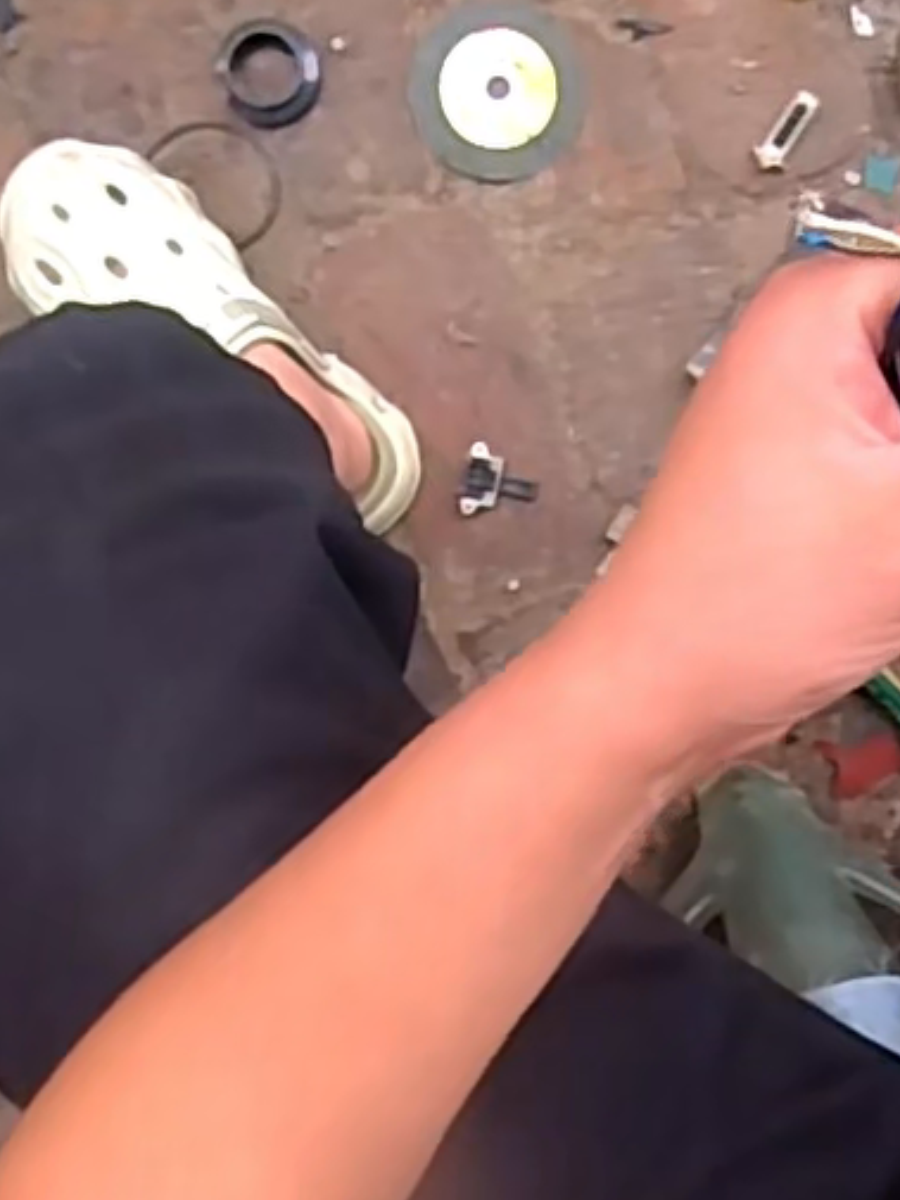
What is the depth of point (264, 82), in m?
0.755
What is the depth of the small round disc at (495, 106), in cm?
77.5
